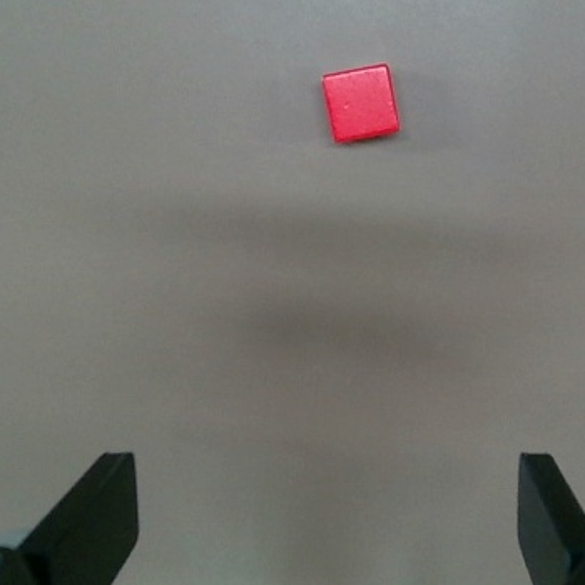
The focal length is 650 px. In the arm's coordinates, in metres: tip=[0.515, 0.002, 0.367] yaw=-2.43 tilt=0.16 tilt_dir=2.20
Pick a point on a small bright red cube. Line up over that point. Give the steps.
Small bright red cube: at (361, 107)
Spot straight below the gripper: (362, 186)
Offset right in the picture ≈ 0.002 m
Offset up in the picture ≈ 0.067 m
Picture right, in the arm's axes = (cos(yaw), sin(yaw)) = (cos(-2.43), sin(-2.43)) = (-0.757, -0.653)
Picture up, in the arm's axes = (-sin(yaw), cos(yaw)) = (0.653, -0.757)
Move = offset right × picture right + offset up × picture up = 0.002 × (-0.757, -0.653) + 0.067 × (0.653, -0.757) = (0.042, -0.052) m
Goal = tip + move = (0.515, 0.002) + (0.042, -0.052) = (0.557, -0.050) m
Distance to move = √(0.042² + (-0.052)²) = 0.067 m
Lined up before the move (within 0.02 m)? 0.067 ≥ 0.02, so no
